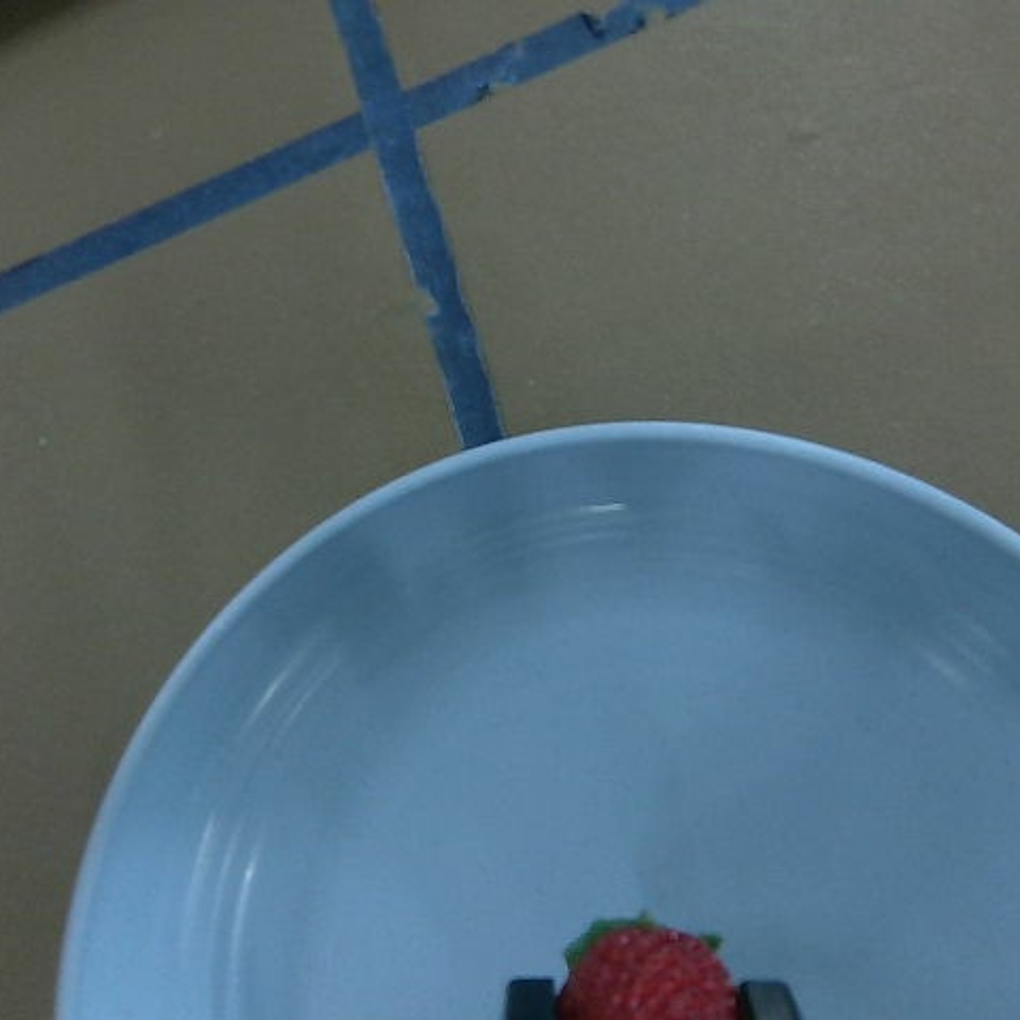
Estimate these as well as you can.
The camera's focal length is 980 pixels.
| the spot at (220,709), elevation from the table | 2.0 cm |
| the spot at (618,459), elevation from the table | 2.2 cm |
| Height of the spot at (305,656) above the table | 1.6 cm |
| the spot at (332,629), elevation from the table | 1.6 cm |
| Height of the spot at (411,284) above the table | 0.0 cm |
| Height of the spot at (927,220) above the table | 0.0 cm |
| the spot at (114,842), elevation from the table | 2.4 cm |
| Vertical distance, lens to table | 18.3 cm |
